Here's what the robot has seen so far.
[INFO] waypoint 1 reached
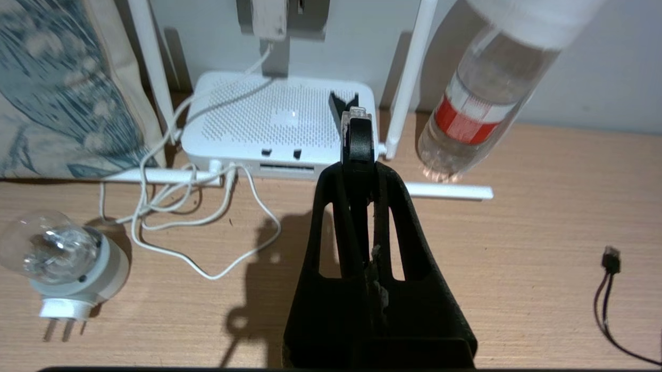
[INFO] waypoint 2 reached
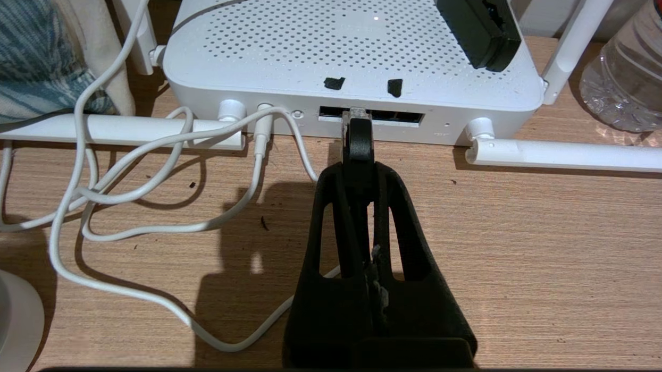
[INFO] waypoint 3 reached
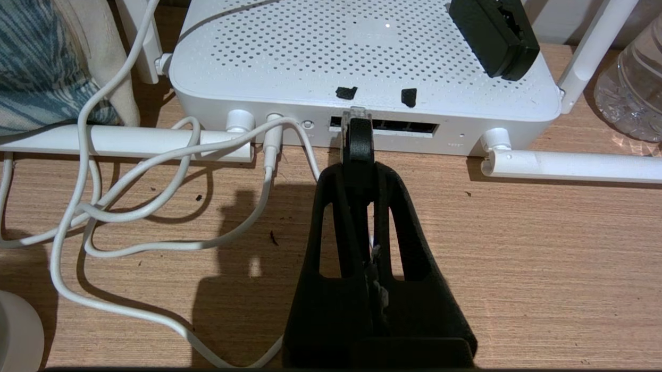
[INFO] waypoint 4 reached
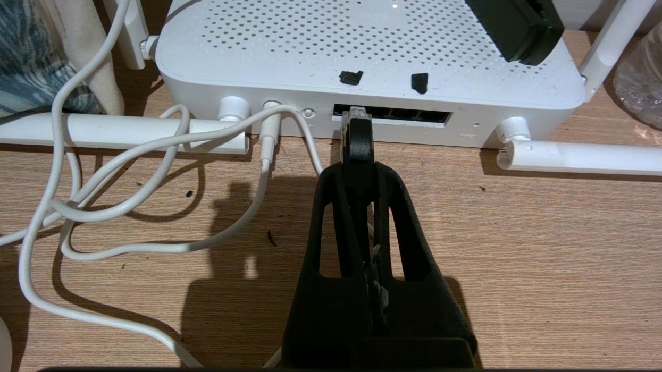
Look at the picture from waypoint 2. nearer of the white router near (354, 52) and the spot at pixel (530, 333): The spot at pixel (530, 333).
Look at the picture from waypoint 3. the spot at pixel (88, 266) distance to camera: 6 in.
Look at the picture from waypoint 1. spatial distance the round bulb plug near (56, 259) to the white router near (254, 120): 8 in.
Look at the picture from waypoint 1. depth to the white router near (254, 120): 14 in.
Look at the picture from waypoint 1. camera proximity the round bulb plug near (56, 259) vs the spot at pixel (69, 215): The round bulb plug near (56, 259).
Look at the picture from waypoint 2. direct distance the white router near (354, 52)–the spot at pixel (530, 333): 6 in.
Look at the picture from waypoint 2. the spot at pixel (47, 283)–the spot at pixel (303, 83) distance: 6 in.
